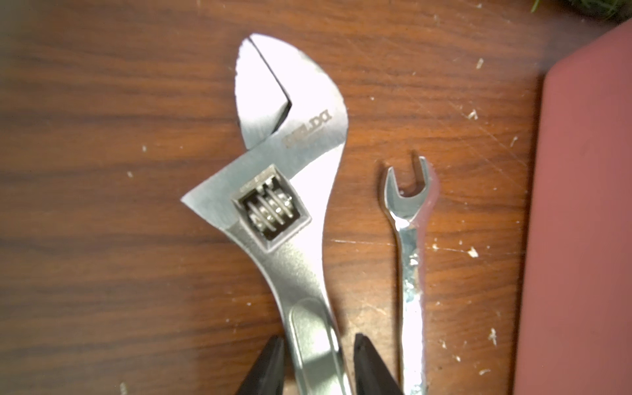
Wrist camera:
The three-part move needed to put the fingertips on the adjustable wrench at (x=294, y=154) is 8 millimetres to the left, 67 millimetres up and 21 millimetres forward.
In the wrist camera image, pointing straight at the slim combination wrench at (x=411, y=266) requires the gripper to move up.
The lateral offset of the slim combination wrench at (x=411, y=266) from the gripper fingertips is 46 millimetres to the right.
The gripper's remaining advance to be level with the slim combination wrench at (x=411, y=266) is 20 millimetres.
